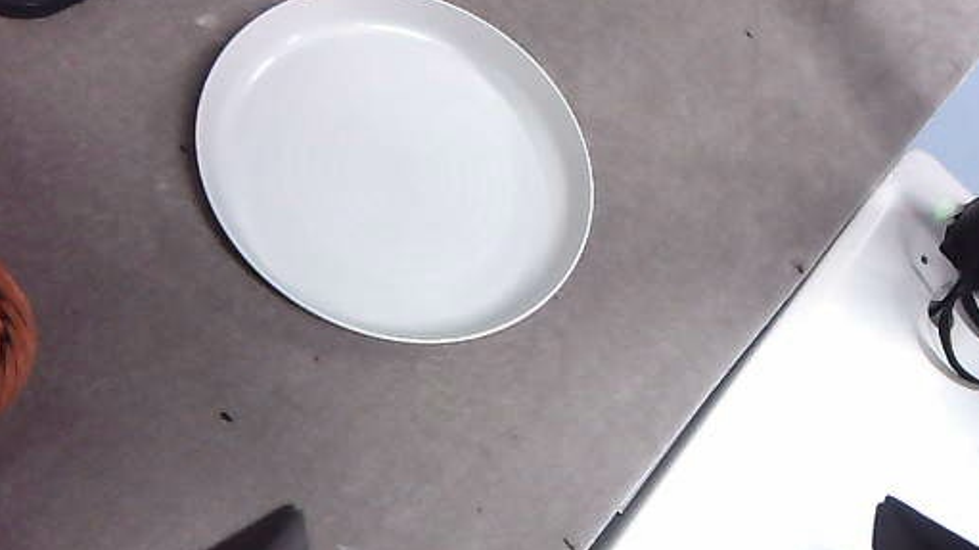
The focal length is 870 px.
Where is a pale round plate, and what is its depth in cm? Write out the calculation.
Pixel: (397, 169)
Opposite edges: (211, 73), (577, 256)
Apparent span = sqrt((577 - 211)^2 + (256 - 73)^2) = 409 px
Physical span ≈ 18.7 cm
Depth = focal length * physical span / apparent span = 870 * 18.7 / 409 = 39.8 cm
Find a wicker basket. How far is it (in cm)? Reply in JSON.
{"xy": [0, 338], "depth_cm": 28.0}
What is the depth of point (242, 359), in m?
0.37
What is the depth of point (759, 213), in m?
0.52
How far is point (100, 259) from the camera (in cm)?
35.8
